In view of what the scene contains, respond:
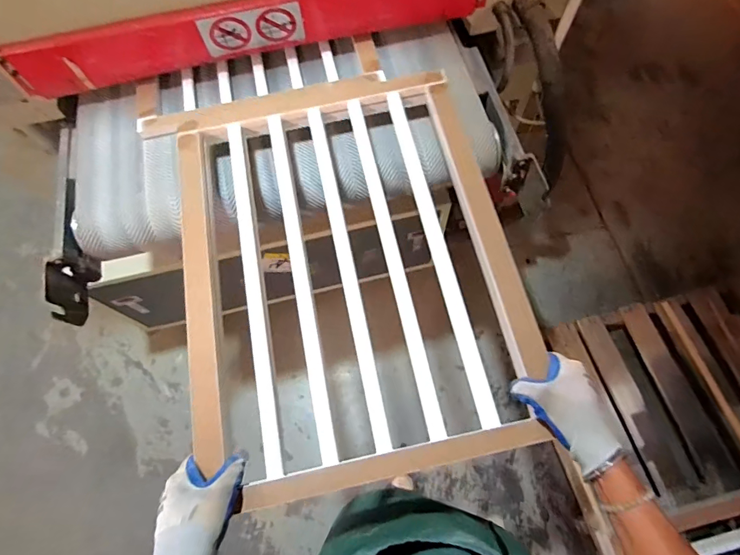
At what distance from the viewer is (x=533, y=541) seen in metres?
1.335

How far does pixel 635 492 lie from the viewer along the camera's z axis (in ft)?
1.415

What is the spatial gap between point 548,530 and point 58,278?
1487 mm

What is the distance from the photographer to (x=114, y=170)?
2.671 feet

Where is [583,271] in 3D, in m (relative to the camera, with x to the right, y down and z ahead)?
(0.809, -0.023, 1.609)

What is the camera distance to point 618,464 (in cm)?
44.8

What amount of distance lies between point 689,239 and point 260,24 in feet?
5.638

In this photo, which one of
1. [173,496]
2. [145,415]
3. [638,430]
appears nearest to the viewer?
[173,496]

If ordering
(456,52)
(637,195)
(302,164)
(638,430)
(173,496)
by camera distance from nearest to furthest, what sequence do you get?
1. (173,496)
2. (302,164)
3. (456,52)
4. (638,430)
5. (637,195)

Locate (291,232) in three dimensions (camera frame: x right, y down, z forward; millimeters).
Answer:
(-121, -70, 657)

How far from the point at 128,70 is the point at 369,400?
2.586ft

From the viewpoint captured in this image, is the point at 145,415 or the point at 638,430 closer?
the point at 638,430

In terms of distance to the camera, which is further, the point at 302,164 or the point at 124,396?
the point at 124,396

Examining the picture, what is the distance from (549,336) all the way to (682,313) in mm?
491

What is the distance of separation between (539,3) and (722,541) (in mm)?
1506

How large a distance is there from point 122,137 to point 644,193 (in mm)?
1899

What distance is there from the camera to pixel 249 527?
1.387 metres

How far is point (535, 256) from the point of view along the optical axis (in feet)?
5.612

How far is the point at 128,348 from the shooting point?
5.525 ft

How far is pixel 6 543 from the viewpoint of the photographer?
1.598 meters

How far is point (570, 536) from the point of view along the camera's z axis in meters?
1.318

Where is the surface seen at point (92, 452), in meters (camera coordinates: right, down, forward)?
(-1.043, 0.660, 1.612)

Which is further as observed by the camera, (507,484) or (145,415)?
(145,415)
